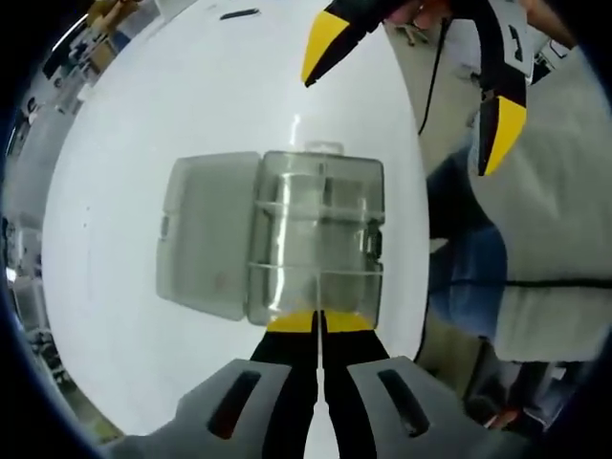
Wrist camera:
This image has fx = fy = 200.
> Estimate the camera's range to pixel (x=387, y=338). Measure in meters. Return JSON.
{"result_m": 0.201}
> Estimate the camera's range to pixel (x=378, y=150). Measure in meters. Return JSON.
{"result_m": 0.241}
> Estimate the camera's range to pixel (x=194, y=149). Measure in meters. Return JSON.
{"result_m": 0.231}
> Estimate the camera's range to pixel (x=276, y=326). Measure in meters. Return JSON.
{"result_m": 0.086}
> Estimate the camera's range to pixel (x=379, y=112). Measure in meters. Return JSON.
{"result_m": 0.253}
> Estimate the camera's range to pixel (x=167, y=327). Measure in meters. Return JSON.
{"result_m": 0.189}
